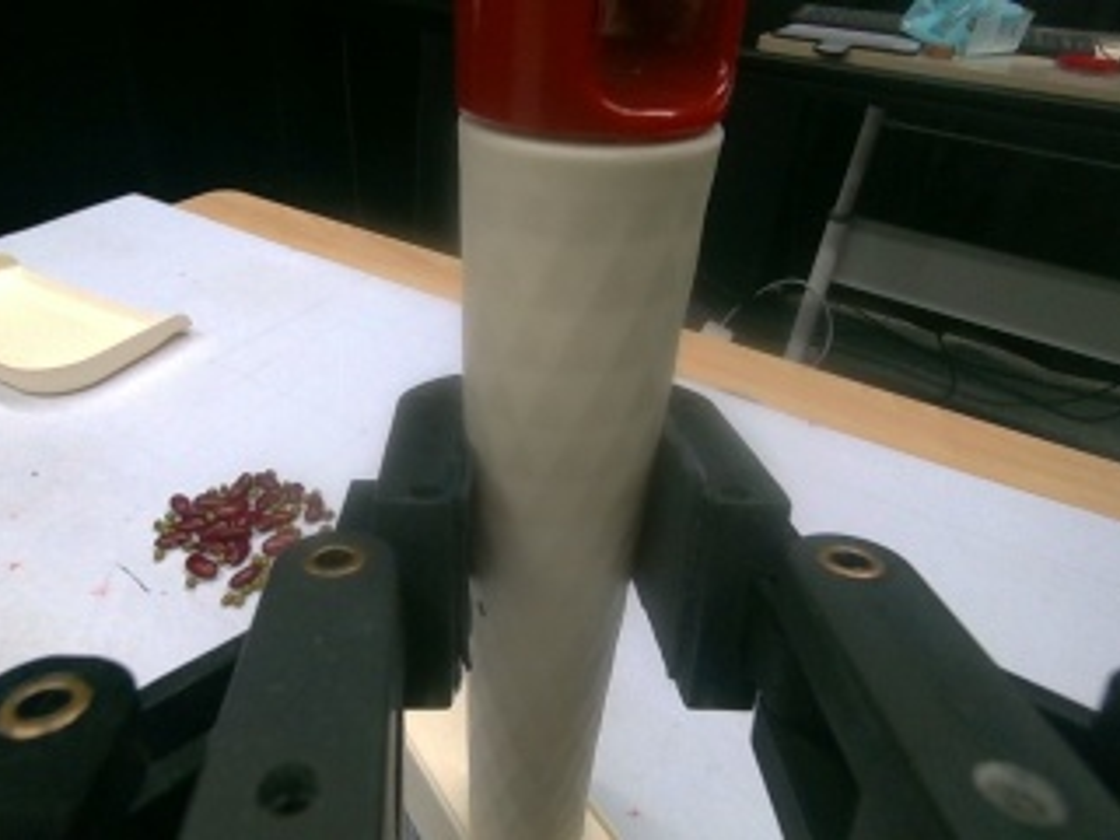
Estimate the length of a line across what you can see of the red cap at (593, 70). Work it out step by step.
Physical size ≈ 2.5 cm
Endpoints: (456, 70), (733, 70)
Size in the image = 733 - 456 = 277 px
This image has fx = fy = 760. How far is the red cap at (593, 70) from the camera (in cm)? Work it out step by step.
Depth = focal length * physical size / size in the image = 760 * 2.5 / 277 = 6.9 cm
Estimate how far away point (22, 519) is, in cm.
34.2
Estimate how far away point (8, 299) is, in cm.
50.8
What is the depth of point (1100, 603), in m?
0.329
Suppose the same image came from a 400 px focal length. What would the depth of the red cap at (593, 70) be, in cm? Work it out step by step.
Depth = focal length * physical size / size in the image = 400 * 2.5 / 277 = 3.6 cm
